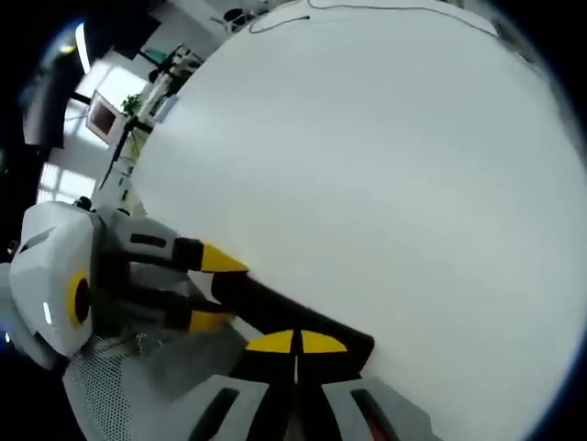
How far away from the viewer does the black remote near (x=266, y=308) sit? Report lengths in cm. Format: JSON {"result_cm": 14.3}
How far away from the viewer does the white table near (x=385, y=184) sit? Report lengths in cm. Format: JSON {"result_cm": 12.9}
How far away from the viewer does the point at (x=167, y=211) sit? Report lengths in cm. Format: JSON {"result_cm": 26.6}
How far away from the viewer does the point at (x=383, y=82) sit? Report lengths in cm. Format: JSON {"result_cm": 14.0}
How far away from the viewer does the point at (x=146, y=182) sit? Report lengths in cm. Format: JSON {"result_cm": 36.2}
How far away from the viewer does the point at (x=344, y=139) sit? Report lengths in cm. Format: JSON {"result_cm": 15.1}
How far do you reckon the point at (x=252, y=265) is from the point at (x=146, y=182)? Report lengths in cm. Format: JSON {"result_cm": 41.2}
